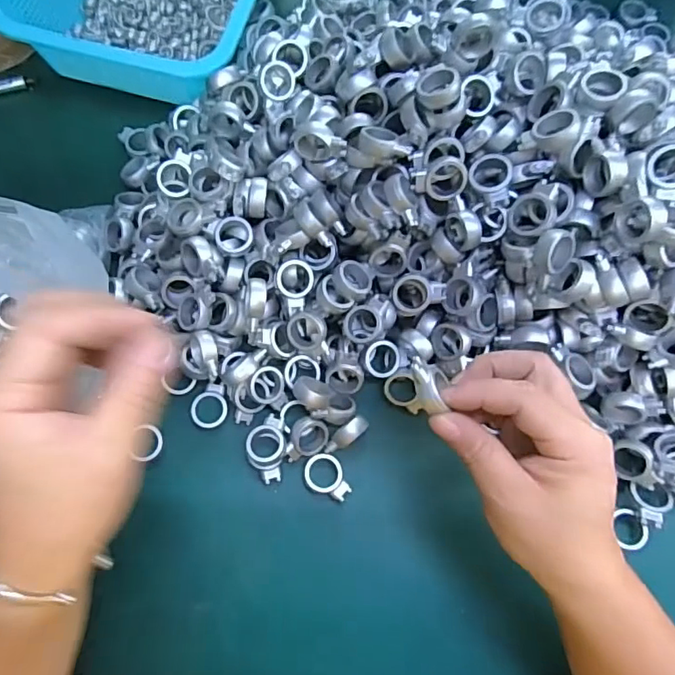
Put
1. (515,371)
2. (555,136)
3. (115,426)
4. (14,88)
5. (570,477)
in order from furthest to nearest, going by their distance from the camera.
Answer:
(14,88) > (555,136) > (515,371) > (570,477) > (115,426)

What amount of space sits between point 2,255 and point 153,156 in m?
0.161

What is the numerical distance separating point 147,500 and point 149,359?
181mm

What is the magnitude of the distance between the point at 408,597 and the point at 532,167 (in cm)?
28.5

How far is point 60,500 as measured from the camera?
0.599ft

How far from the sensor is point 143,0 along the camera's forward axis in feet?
1.464

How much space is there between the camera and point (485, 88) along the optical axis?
0.358 metres

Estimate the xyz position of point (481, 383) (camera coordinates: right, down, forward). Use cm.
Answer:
(6.9, 2.4, 26.8)

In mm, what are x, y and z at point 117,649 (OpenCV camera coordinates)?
(-143, 200, 310)

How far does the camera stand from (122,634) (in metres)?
0.313

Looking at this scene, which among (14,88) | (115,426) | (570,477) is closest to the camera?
(115,426)

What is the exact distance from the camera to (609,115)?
1.110 feet

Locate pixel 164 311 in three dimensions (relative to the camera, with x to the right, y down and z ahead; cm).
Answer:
(-12.6, -1.8, 35.9)

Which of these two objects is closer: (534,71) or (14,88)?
(534,71)

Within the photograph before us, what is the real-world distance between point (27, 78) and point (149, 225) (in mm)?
201

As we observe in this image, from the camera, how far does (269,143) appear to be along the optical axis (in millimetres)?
364

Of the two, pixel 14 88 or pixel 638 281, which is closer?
pixel 638 281

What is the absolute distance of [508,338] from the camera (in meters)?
0.359

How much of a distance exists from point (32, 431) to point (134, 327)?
0.053 metres

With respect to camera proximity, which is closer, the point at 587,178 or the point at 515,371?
the point at 515,371

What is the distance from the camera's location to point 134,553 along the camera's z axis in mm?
329

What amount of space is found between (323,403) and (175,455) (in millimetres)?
110

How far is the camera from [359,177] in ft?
1.170
